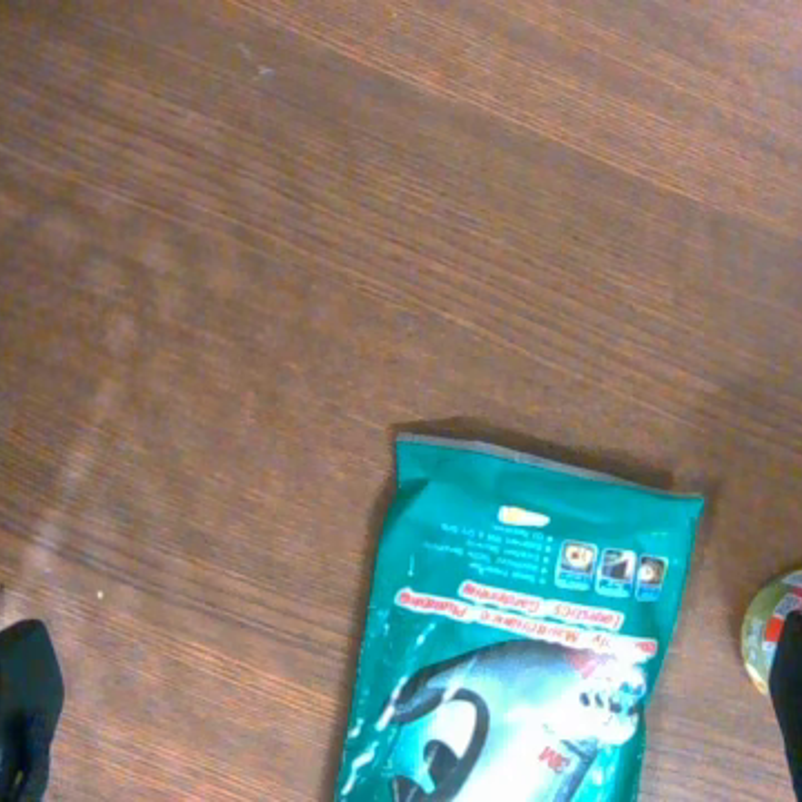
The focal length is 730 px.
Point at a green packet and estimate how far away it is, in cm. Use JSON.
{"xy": [535, 549], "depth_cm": 31.2}
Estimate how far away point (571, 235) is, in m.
0.351
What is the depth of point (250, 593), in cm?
32.8
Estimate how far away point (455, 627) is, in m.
0.314
